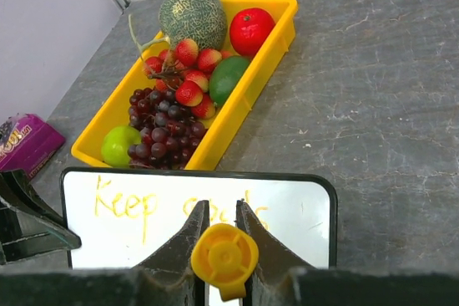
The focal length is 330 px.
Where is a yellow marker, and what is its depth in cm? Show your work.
Position in the image: (224, 257)
Edge pixels: (207, 282), (250, 237)
Apparent span = √((250 - 207)² + (282 - 237)²) = 62 px
Real span ≈ 1.5 cm
Distance from the camera = focal length · real span / apparent span = 330 · 1.5 / 62 = 8.0 cm
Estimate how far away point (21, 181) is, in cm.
38.4
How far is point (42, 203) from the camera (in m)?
0.389
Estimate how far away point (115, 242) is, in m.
0.346
